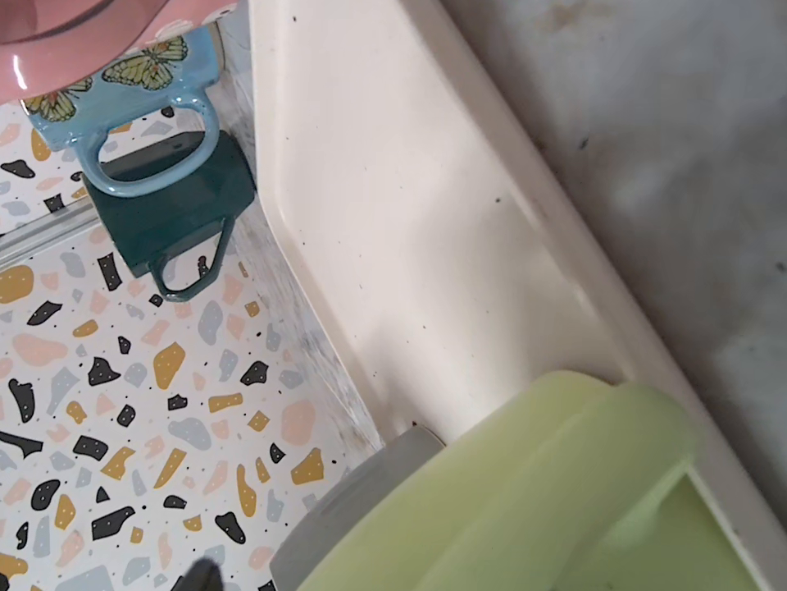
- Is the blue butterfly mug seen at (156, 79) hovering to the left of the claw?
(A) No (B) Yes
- B
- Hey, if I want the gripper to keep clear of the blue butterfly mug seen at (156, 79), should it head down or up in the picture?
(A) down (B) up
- A
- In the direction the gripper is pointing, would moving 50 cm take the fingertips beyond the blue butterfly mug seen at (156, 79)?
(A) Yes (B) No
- A
